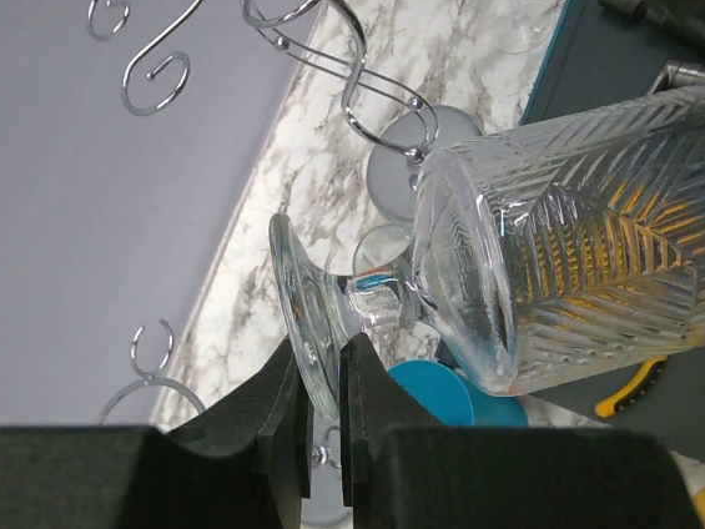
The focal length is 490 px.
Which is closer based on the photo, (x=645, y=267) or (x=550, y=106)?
(x=645, y=267)

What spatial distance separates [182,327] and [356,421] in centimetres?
68.1

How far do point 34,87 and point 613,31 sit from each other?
570 mm

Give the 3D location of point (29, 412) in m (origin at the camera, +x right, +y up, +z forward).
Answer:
(-0.383, -0.175, 0.567)

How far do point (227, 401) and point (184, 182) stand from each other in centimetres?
62.1

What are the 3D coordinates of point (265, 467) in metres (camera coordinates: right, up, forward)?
(-0.012, -0.028, 0.067)

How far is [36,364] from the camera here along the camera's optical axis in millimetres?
562

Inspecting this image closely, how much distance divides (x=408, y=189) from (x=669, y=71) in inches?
10.32

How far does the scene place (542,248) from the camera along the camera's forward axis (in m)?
0.100

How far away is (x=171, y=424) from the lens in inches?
26.28

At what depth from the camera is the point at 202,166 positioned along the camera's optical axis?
67.8cm

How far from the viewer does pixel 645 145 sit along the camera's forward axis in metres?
0.105

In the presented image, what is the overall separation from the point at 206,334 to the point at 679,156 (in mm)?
652

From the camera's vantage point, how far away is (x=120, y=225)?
60.5cm

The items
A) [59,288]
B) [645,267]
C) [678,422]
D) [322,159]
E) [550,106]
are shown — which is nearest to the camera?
[645,267]

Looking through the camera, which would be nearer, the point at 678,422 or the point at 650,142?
the point at 650,142

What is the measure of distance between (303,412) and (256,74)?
0.682 m

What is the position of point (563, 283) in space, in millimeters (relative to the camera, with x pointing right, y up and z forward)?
(44, -4, 101)

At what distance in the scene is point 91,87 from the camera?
0.543 meters

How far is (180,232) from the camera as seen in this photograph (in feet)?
2.210

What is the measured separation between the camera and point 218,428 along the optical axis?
7.6 centimetres

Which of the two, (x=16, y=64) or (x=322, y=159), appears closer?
(x=16, y=64)

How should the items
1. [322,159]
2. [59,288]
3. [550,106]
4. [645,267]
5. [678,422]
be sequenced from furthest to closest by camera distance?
[322,159] > [59,288] > [550,106] > [678,422] > [645,267]
